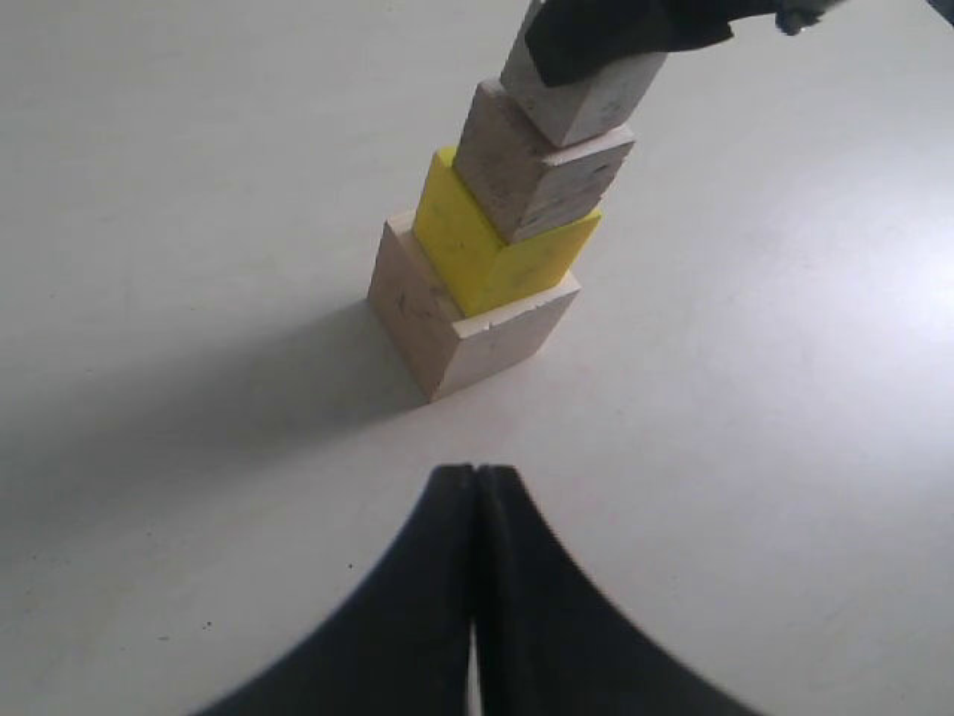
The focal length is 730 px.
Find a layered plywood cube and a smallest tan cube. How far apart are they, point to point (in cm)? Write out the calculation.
Layered plywood cube: at (531, 185), depth ≈ 29.0 cm
Smallest tan cube: at (452, 351), depth ≈ 37.3 cm
Difference in the image plane ≈ 7.6 cm
Depth difference = 37.3 - 29.0 = 8.3 cm
Total distance = sqrt(difference in the image plane^2 + depth difference^2) = sqrt(7.6^2 + 8.3^2) = 11.3 cm
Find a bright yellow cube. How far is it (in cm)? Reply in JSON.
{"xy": [488, 272], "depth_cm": 33.5}
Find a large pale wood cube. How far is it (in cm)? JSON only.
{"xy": [574, 112], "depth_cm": 27.1}
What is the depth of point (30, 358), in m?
0.39
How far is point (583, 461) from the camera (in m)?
0.43
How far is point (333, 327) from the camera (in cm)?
43.8
